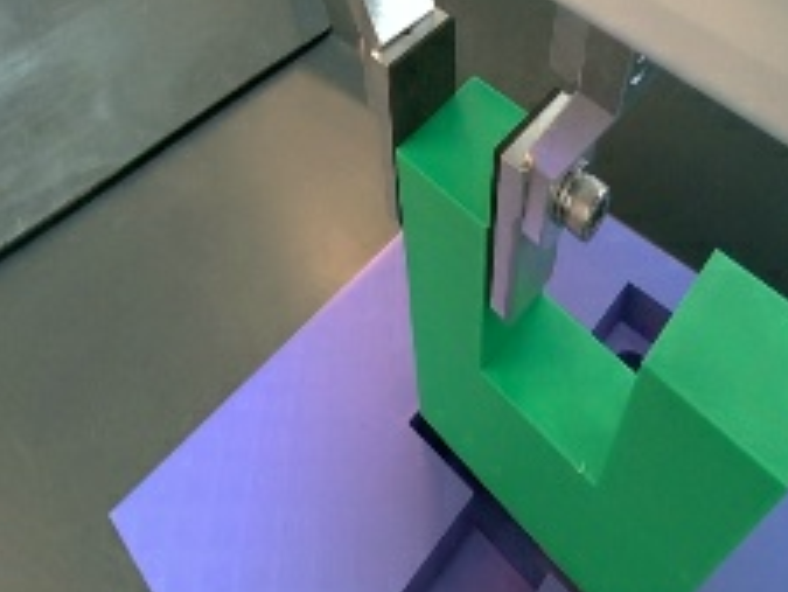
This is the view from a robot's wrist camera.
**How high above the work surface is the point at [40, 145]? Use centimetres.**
Its height is 2.8 centimetres.

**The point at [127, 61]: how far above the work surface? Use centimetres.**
Its height is 3.8 centimetres.

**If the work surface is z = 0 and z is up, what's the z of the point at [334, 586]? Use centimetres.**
Its height is 5.3 centimetres.

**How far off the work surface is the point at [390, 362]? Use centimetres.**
Its height is 5.3 centimetres.

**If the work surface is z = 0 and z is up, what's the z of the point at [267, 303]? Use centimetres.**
Its height is 0.0 centimetres.

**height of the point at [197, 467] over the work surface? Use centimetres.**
Its height is 5.4 centimetres.

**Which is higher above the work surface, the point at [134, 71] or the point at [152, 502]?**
It's the point at [152, 502].

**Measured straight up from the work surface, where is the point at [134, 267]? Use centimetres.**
It's 0.0 centimetres up.

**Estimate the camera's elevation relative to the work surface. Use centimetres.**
The camera is at 23.7 centimetres.

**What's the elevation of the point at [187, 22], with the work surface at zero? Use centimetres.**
Its height is 3.9 centimetres.

